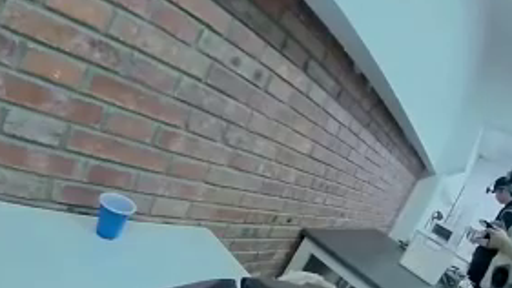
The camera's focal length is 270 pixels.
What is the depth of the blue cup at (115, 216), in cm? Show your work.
True span: about 9.2 cm
Edge pixels: (114, 238), (118, 194)
Span in pixels = sqrt((118 - 114)^2 + (238 - 194)^2) = 44 px
Depth = focal length * true span / span in pixels = 270 * 9.2 / 44 = 56.5 cm
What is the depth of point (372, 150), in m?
1.452
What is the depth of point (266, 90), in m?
0.790
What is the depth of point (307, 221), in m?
1.289
